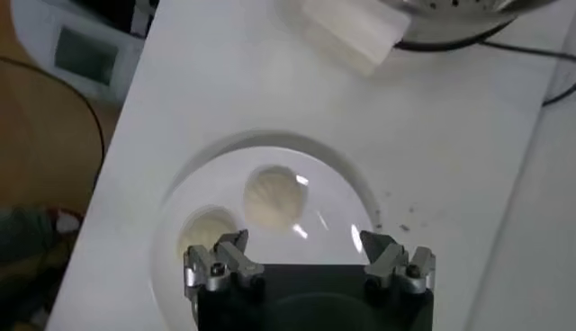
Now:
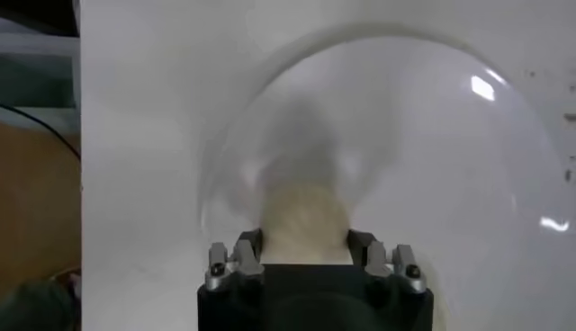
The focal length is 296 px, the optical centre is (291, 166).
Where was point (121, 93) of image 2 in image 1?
[141, 128]
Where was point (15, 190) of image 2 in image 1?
[37, 128]
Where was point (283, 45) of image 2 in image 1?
[242, 129]
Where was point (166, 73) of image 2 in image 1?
[170, 125]
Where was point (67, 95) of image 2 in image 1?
[104, 70]
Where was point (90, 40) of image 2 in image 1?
[133, 94]
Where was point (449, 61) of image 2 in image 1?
[331, 170]
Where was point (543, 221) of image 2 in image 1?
hidden
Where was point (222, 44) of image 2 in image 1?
[207, 118]
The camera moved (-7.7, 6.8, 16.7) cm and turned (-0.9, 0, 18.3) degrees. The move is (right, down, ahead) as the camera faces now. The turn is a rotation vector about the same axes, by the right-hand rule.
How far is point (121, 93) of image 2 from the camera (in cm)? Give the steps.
Same point in image 1: (141, 128)
Lens distortion: small
Corrected for the turn = (141, 128) rotated by (0.9, 0, -18.3) degrees = (136, 172)
Shift in y = 172 - 93 = 79 px
Pixels from centre = 172 - 166 = 6 px
Depth = (focal length * move down - pixels from centre * move ahead) / shift = (296 * 6.8 - 6 * 16.7) / 79 = (2012.8 - 100.2) / 79 = 1912.6 / 79 = 24.2 cm
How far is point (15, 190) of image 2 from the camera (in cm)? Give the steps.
Same point in image 1: (37, 128)
Lens distortion: small
Corrected for the turn = (37, 128) rotated by (0.9, 0, -18.3) degrees = (37, 205)
Shift in x = 37 - 15 = 22 px
Pixels from centre = 37 - 291 = -254 px
Depth = (focal length * move right - pixels from centre * move ahead) / shift = (296 * (-7.7) - (-254) * 16.7) / 22 = (-2279.2 - (-4241.8)) / 22 = 1962.6 / 22 = 89.2 cm
